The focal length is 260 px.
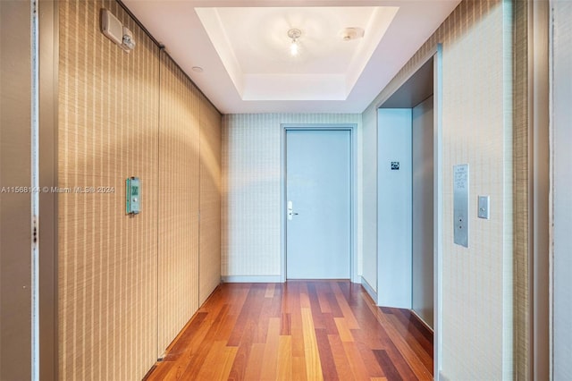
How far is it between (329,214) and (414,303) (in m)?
1.46

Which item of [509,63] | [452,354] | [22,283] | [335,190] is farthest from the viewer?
[335,190]

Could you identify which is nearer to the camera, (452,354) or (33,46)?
(33,46)

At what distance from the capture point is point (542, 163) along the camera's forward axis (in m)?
1.04

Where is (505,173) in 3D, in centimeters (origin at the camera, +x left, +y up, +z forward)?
(-101, 8, 119)

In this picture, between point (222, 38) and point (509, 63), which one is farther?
point (222, 38)

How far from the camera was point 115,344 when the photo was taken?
1.46 meters

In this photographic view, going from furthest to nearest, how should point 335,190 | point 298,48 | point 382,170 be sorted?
point 335,190, point 382,170, point 298,48

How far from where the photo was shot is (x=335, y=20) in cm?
195

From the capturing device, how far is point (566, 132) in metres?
0.97

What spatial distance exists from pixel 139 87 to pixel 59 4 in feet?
1.89

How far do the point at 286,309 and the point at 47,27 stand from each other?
9.11 feet

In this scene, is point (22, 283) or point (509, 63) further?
point (509, 63)

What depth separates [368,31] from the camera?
79.9 inches

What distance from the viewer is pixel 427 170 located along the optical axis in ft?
8.16

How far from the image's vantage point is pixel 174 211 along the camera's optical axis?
2.17 metres

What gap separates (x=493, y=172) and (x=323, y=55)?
1.87 metres

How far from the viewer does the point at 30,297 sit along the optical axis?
1014 mm

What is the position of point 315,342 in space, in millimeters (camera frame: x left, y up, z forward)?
(-248, -1264, 2139)

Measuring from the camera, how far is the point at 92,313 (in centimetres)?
129

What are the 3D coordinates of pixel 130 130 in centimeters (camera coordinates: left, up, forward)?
(95, 37, 158)

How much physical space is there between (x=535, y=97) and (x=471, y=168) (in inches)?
16.5

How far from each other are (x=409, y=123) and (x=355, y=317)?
212 centimetres
